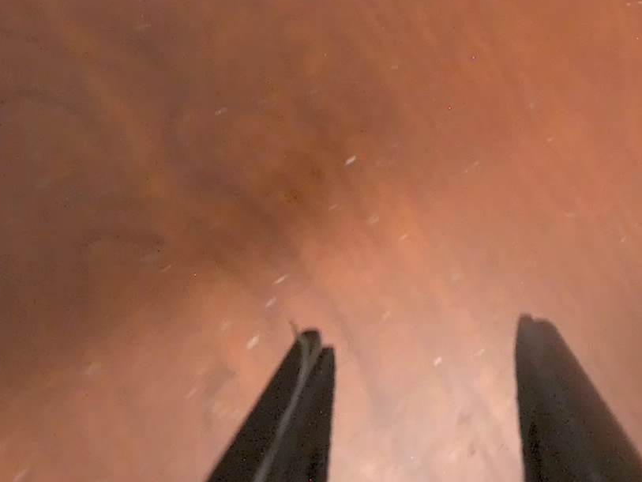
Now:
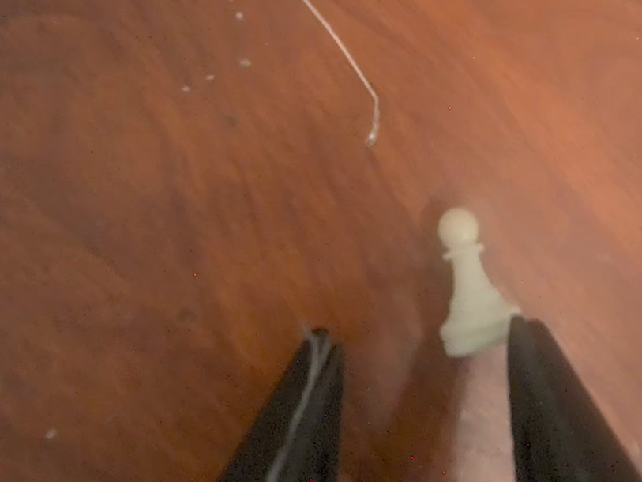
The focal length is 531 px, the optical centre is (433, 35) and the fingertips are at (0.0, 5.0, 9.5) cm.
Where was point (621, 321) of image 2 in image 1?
out of view
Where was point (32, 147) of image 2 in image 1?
[561, 7]
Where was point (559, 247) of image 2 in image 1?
out of view
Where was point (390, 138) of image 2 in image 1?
out of view
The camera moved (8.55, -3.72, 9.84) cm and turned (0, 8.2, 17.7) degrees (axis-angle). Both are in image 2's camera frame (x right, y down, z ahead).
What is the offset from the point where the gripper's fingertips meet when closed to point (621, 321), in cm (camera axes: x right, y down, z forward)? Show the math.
In image 1: out of view, so can't triangulate
Depth by eye ≈ 11.8 cm
Right of the camera ≈ 4.2 cm
Down from the camera ≈ 6.0 cm
From the fingertips = (right, down, depth) - fingertips = (4.2, 6.0, 11.8) - (0.0, 5.0, 9.5) = (4.2, 1.0, 2.3) cm
Between the fingers? no
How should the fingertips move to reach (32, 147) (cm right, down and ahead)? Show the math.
In image 1: (561, 7)
Lens distortion: small
Without the rotation = (561, 7) rotated by (0, -8.2, -17.7) degrees = (470, -18)
Shift in x = 470 - 32 = 438 px
Pixels from centre = 470 - 433 = 37 px
Depth = (focal length * move right - pixels from centre * move ahead) / shift = (531 * 8.55 - 37 * 9.84) / 438 = (4540.05 - 364.08) / 438 = 4175.97 / 438 = 9.5 cm
Right of the camera = (x - centre x) * depth / focal length = (32 - 433) * 9.5 / 531 = -7.2 cm
Down from the camera = (y - centre y) * depth / focal length = (147 - 35) * 9.5 / 531 = 2.0 cm
From the fingertips = (right, down, depth) - fingertips = (-7.2, 2.0, 9.5) - (0.0, 5.0, 9.5) = (-7.2, -3.0, 0.0) cm
Between the fingers? no
